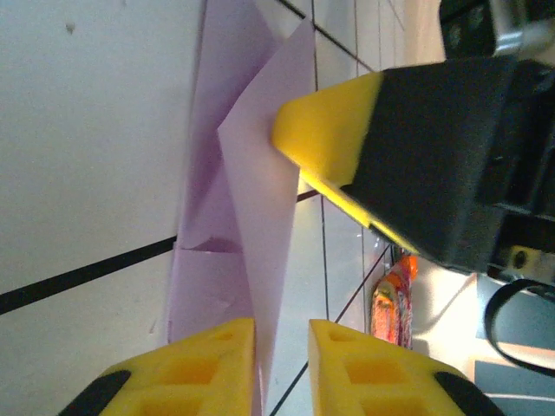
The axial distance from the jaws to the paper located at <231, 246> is 4.5 cm.
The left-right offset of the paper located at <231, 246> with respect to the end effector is 1.9 cm to the left.
